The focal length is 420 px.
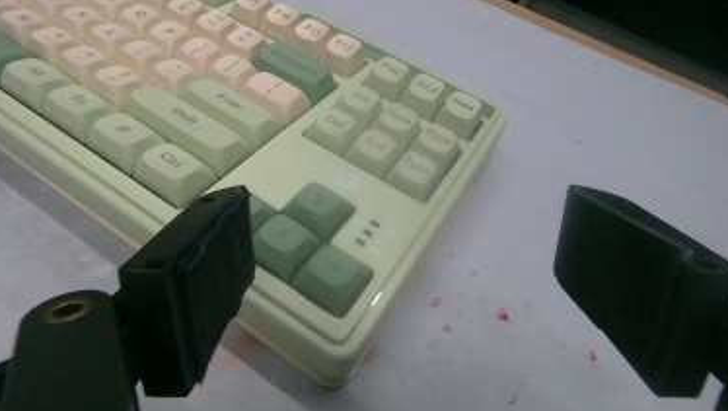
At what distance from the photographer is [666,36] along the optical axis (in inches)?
53.10

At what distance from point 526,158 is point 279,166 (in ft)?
0.495

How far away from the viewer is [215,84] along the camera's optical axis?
175 millimetres

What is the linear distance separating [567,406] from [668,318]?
0.098 meters

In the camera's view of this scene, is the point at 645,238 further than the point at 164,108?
No

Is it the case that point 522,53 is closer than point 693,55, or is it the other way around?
point 522,53

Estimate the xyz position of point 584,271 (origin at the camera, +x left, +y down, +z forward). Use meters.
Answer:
(-0.046, 0.014, 0.087)

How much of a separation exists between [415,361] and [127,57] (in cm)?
16.8

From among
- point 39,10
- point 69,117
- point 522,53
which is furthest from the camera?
point 522,53

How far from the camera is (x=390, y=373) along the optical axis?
0.468 feet

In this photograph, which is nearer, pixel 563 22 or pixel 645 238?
pixel 645 238

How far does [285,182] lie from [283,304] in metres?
0.049

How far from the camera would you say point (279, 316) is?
0.125 metres

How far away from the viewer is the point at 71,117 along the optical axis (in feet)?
0.496

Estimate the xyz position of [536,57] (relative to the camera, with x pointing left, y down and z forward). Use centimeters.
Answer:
(-14.0, -12.0, 33.8)

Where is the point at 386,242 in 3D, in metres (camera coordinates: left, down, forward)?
(-0.008, 0.013, 0.148)

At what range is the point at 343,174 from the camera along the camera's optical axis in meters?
0.164

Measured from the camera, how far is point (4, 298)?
0.132 metres

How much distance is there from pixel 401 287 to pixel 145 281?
9.1 centimetres

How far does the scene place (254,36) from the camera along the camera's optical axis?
198 millimetres

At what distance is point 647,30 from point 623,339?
5.509 ft

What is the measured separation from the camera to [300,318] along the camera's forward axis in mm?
125

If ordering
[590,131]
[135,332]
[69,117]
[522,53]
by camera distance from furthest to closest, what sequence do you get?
1. [522,53]
2. [590,131]
3. [69,117]
4. [135,332]
